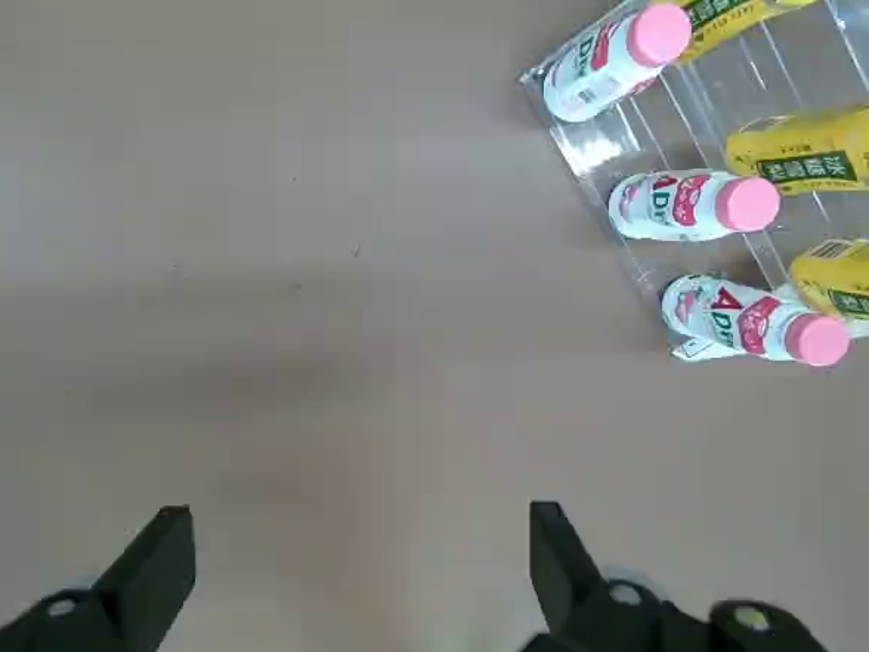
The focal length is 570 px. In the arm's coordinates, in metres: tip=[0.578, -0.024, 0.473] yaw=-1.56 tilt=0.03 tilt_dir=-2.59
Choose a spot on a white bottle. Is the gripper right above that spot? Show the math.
White bottle: pixel (621, 56)
Spot straight below the gripper: (384, 295)
Error right in the picture ~ 0.178 m
Error up in the picture ~ 0.197 m
Picture right, in the arm's axes = (cos(yaw), sin(yaw)) = (cos(-1.56), sin(-1.56)) = (0.011, -1.000)
Picture up, in the arm's axes = (-sin(yaw), cos(yaw)) = (1.000, 0.011)
Move = error right * picture right + error up * picture up = 0.178 * (0.011, -1.000) + 0.197 * (1.000, 0.011) = (0.199, -0.176) m
Target = tip + move = (0.578, -0.024) + (0.199, -0.176) = (0.777, -0.200) m
Length of the move = sqrt(0.199**2 + (-0.176)**2) = 0.266 m
Lined up (within 0.02 m)? 0.266 >= 0.02, so no
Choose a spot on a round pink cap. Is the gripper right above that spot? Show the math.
Round pink cap: pixel (818, 337)
Spot straight below the gripper: (384, 295)
Error right in the picture ~ 0.330 m
Error up in the picture ~ -0.011 m
Picture right, in the arm's axes = (cos(yaw), sin(yaw)) = (cos(-1.56), sin(-1.56)) = (0.011, -1.000)
Picture up, in the arm's axes = (-sin(yaw), cos(yaw)) = (1.000, 0.011)
Move = error right * picture right + error up * picture up = 0.330 * (0.011, -1.000) + (-0.011) * (1.000, 0.011) = (-0.007, -0.330) m
Target = tip + move = (0.578, -0.024) + (-0.007, -0.330) = (0.571, -0.354) m
Length of the move = sqrt((-0.007)**2 + (-0.330)**2) = 0.330 m
Lined up (within 0.02 m)? 0.330 >= 0.02, so no
